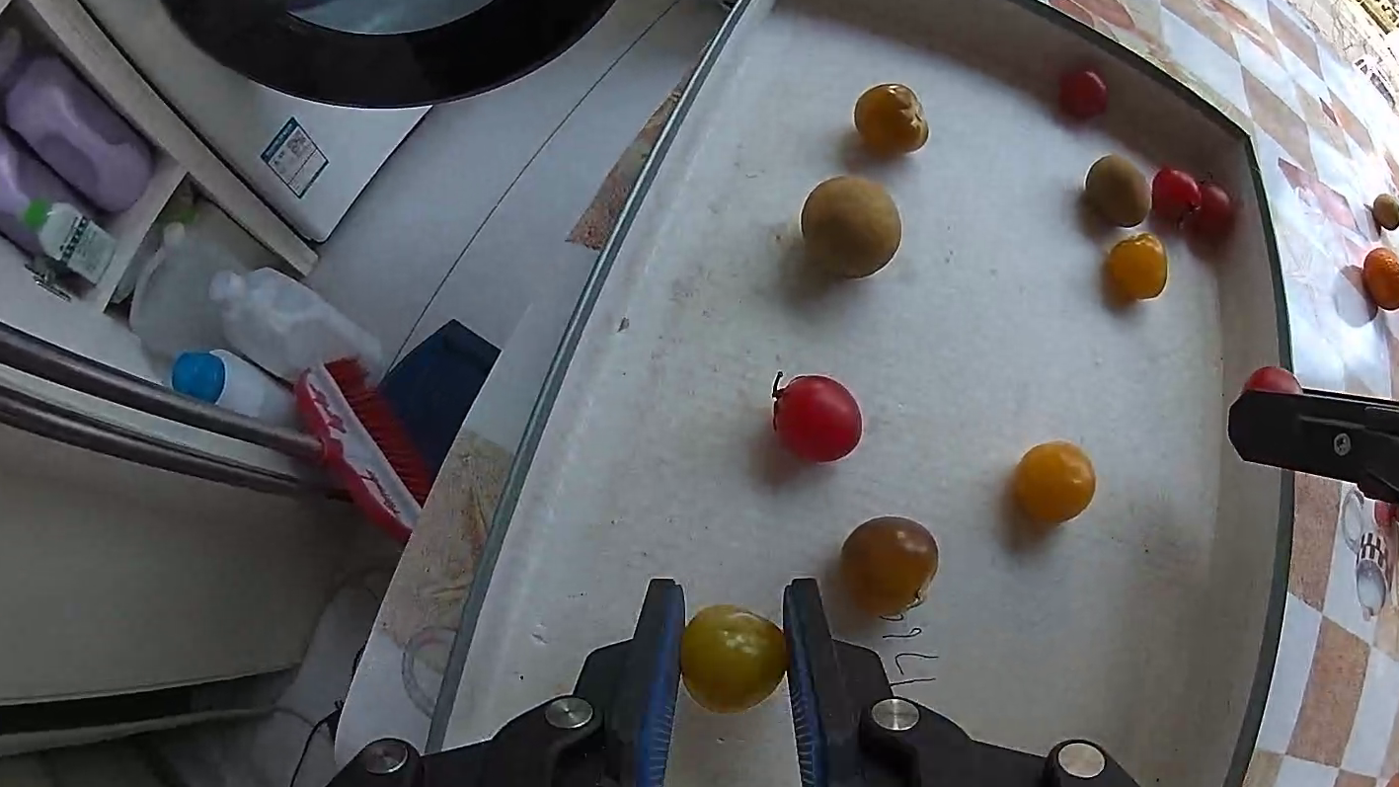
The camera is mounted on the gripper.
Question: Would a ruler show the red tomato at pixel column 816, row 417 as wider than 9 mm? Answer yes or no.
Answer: yes

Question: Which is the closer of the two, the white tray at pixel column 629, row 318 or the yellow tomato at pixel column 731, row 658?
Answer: In the depth comparison of the white tray at pixel column 629, row 318 and the yellow tomato at pixel column 731, row 658, the closer one is the yellow tomato.

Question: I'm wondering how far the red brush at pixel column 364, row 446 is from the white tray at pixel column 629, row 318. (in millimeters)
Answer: A straight line from the white tray at pixel column 629, row 318 to the red brush at pixel column 364, row 446 would be 468 mm long.

